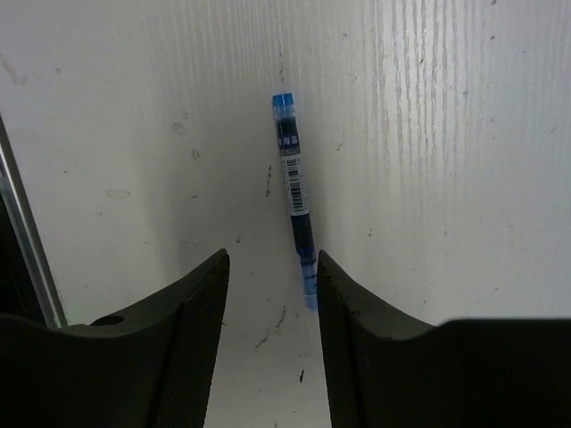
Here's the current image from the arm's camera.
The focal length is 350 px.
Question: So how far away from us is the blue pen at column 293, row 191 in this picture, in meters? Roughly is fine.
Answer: 0.17 meters.

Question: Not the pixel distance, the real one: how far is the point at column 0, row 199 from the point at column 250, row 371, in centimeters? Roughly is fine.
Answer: 18 centimeters.

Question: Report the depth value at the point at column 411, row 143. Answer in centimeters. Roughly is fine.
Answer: 17 centimeters.

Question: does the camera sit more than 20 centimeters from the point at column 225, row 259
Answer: No.

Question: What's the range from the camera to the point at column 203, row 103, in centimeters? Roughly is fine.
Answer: 17 centimeters.

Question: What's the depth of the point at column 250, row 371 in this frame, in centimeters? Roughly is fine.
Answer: 22 centimeters.

